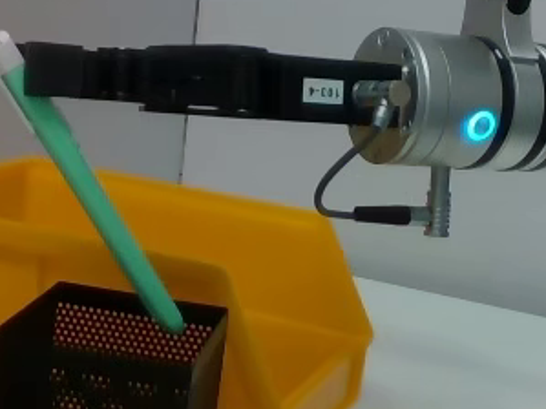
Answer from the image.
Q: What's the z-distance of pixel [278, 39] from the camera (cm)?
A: About 95 centimetres
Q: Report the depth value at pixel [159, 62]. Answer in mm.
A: About 391 millimetres
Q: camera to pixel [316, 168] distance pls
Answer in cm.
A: About 96 centimetres
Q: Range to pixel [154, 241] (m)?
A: About 0.61 metres
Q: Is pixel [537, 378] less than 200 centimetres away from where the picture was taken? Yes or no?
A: Yes
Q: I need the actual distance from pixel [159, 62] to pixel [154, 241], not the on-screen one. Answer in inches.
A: About 9 inches
